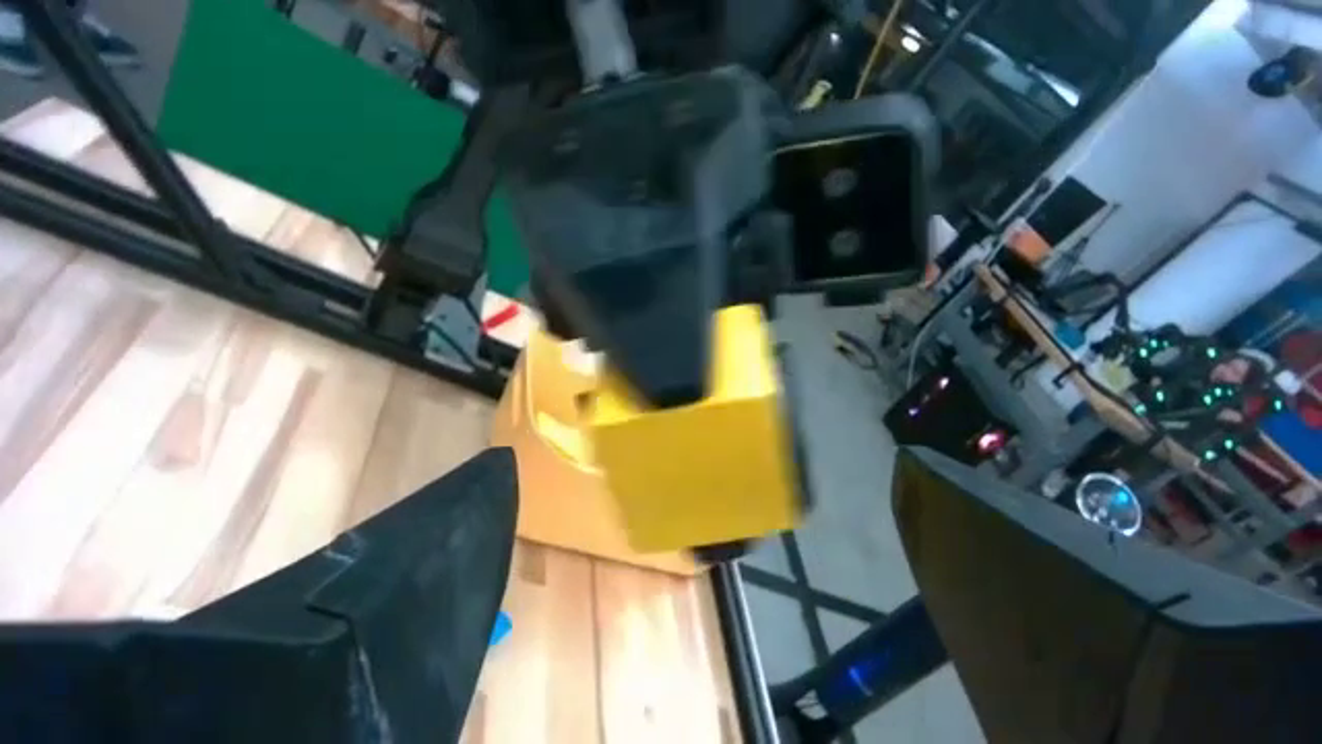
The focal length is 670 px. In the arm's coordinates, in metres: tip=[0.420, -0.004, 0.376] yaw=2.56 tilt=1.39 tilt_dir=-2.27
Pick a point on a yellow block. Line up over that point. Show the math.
Yellow block: pixel (693, 439)
Spot straight below the gripper: (723, 482)
Offset right in the image ≈ -0.009 m
Offset up in the image ≈ 0.000 m
Image right, in the arm's axes = (cos(yaw), sin(yaw)) = (cos(2.56), sin(2.56)) = (-0.836, 0.549)
Image up, in the arm's axes = (-sin(yaw), cos(yaw)) = (-0.549, -0.836)
Move = offset right · image right + offset up · image up = -0.009 · (-0.836, 0.549) + 0.000 · (-0.549, -0.836) = (0.008, -0.005) m
New position = tip + move = (0.420, -0.004) + (0.008, -0.005) = (0.428, -0.009) m
Length of the move = √(0.008² + (-0.005)²) = 0.009 m
Lined up before the move (within 0.02 m)? 0.009 < 0.02, so yes
